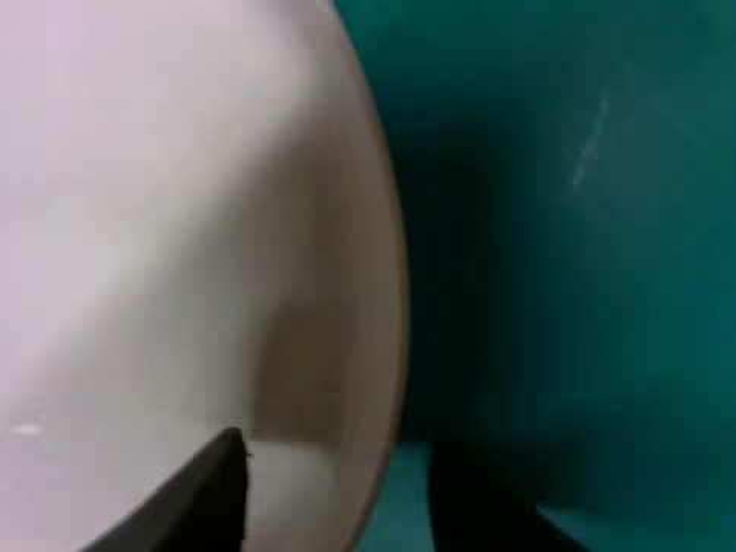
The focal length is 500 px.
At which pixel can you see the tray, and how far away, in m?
(618, 230), 0.088 m

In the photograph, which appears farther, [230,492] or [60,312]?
[60,312]

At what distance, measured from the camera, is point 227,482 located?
0.08m

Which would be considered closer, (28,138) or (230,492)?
(230,492)

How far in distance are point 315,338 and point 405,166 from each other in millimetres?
37

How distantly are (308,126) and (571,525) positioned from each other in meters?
0.09

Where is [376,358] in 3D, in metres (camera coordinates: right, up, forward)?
(0.001, -0.015, 0.091)

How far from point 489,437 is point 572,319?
1.08 inches

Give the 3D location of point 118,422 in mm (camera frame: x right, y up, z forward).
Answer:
(-57, -33, 110)

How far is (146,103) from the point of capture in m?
0.10

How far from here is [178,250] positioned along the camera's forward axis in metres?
0.10

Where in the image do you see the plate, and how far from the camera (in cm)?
[80,230], 10.4 cm

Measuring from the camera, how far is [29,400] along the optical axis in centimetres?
11.4

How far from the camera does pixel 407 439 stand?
0.10 meters

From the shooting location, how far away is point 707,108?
8.3 centimetres

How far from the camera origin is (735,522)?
0.09 meters

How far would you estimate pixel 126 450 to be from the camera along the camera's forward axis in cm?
11.0

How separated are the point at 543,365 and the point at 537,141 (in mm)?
40
